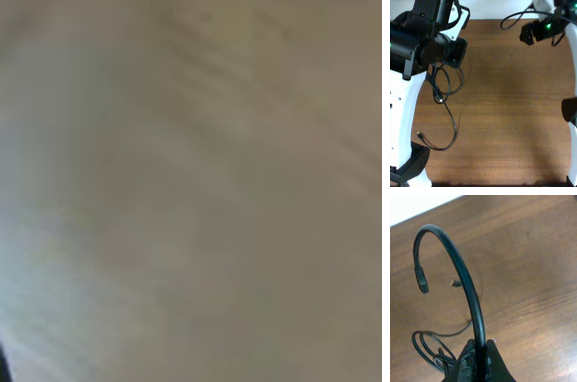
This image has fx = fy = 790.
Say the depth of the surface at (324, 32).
Around 333 mm.
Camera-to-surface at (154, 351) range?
Depth: 363 mm.
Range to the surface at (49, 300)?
Its depth is about 383 mm.
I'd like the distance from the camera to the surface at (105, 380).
The surface at (105, 380) sits about 372 mm away.
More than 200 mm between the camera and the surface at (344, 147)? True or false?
true
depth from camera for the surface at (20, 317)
About 388 mm.
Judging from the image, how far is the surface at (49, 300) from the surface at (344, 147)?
~148 mm
